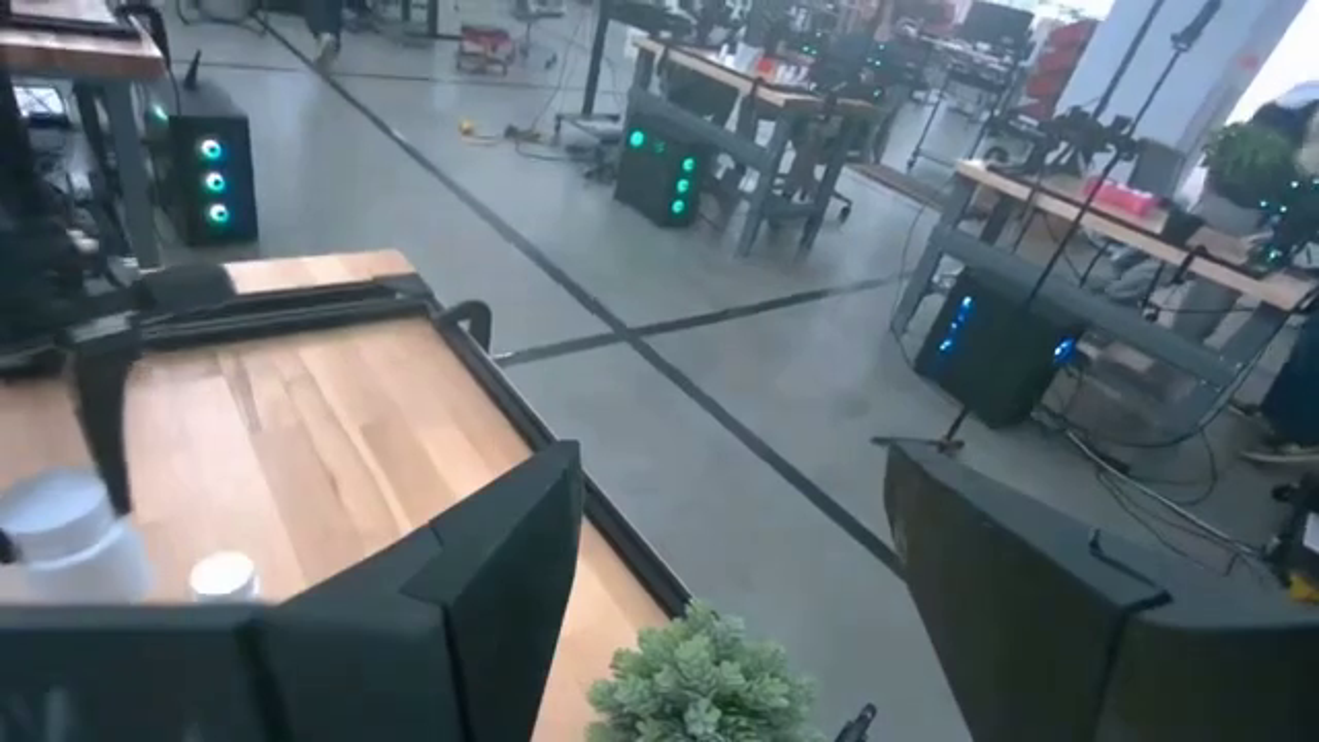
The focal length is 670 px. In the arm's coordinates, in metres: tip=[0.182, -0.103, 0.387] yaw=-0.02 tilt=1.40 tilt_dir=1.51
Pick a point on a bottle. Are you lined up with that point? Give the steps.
Bottle: at (75, 545)
Spot straight below the gripper: below the image
Gap right in the image ≈ -0.222 m
Gap up in the image ≈ 0.118 m
Image right, in the arm's axes = (cos(yaw), sin(yaw)) = (cos(-0.02), sin(-0.02)) = (1.000, -0.020)
Image up, in the arm's axes = (-sin(yaw), cos(yaw)) = (0.020, 1.000)
Move = gap right · image right + gap up · image up = -0.222 · (1.000, -0.020) + 0.118 · (0.020, 1.000) = (-0.220, 0.122) m
New position = tip + move = (0.182, -0.103) + (-0.220, 0.122) = (-0.038, 0.019) m
Length of the move = √((-0.220)² + 0.122²) = 0.252 m
Lined up (within 0.02 m)? 0.252 ≥ 0.02, so no
